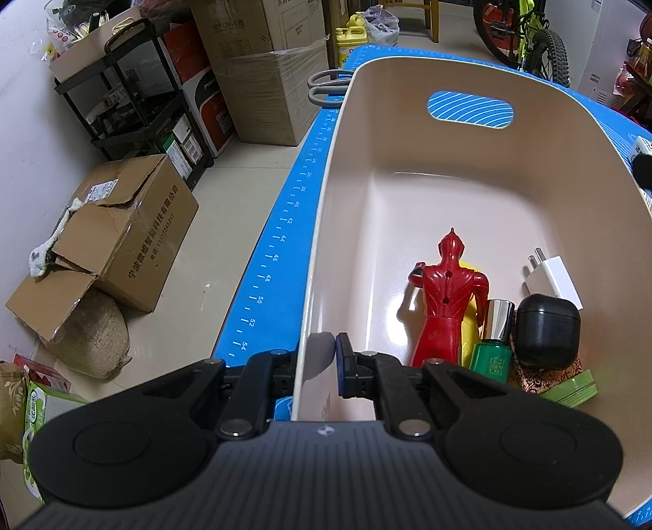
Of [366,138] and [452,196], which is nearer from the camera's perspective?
[366,138]

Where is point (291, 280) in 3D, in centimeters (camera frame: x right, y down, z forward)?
(-2.9, 0.9, 23.8)

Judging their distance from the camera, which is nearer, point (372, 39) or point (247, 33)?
point (247, 33)

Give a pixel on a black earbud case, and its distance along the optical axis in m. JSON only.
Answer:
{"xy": [546, 330], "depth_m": 0.139}

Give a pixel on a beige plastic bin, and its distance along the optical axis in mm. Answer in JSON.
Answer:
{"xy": [407, 102], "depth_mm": 224}

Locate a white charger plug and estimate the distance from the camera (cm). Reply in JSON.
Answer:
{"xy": [551, 281], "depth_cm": 17.6}

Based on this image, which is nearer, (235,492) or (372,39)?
(235,492)

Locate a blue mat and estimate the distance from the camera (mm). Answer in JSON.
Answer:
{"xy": [277, 244], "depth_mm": 255}

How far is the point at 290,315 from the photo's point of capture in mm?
226

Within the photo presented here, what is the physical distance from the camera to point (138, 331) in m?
0.721

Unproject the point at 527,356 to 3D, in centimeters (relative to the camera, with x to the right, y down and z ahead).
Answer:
(11.4, 5.0, 14.2)

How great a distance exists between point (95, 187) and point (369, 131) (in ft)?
2.894

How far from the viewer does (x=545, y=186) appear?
232 millimetres

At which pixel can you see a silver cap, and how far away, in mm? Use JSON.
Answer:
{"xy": [498, 321], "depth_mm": 157}

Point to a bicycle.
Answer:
[529,36]

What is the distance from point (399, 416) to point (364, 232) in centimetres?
19.2

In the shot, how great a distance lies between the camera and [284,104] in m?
0.842

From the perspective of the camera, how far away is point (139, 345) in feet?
2.300

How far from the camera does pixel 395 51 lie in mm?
433

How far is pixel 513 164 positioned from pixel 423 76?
125 millimetres

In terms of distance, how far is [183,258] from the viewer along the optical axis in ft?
2.681

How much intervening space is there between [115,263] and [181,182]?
32.4 cm

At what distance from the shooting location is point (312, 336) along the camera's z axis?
0.331 ft
